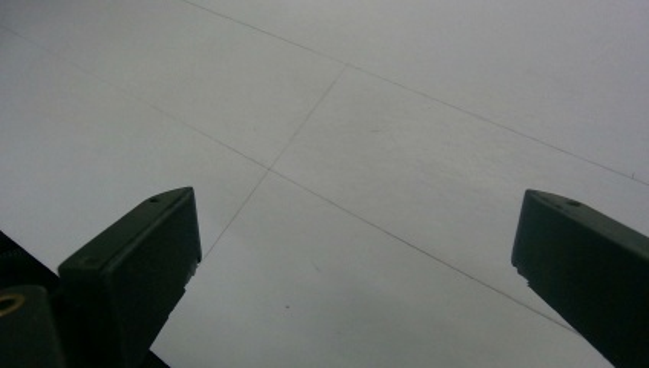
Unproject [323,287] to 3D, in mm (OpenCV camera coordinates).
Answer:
(0, 52, 168)

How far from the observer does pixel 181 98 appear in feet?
0.74

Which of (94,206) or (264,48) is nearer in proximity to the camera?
(94,206)

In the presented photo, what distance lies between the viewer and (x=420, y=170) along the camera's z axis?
0.629 ft

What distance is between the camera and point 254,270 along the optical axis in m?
0.17

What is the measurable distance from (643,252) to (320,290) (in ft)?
0.42

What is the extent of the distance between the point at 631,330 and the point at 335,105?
17.8cm

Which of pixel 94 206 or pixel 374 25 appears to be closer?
pixel 94 206

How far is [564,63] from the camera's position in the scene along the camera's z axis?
217 mm

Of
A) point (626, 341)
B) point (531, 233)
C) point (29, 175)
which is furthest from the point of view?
point (29, 175)

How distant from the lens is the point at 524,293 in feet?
0.53

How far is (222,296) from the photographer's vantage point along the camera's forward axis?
16.9 cm

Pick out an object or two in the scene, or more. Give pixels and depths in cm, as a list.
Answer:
- bare white tabletop [383, 138]: 20.2 cm

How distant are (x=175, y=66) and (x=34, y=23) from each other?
0.14 m

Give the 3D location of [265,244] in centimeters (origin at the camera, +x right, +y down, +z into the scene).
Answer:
(-3.1, 3.3, 17.9)

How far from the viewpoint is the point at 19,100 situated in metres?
0.23

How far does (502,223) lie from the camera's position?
0.18 metres

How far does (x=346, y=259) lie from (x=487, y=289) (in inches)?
2.77
